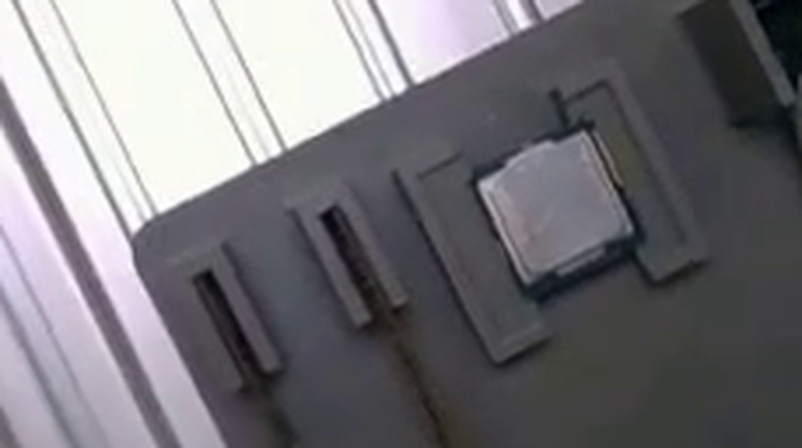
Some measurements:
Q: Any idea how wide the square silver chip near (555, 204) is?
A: Maybe 33 millimetres.
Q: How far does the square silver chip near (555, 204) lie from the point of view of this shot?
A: Its depth is about 360 millimetres.
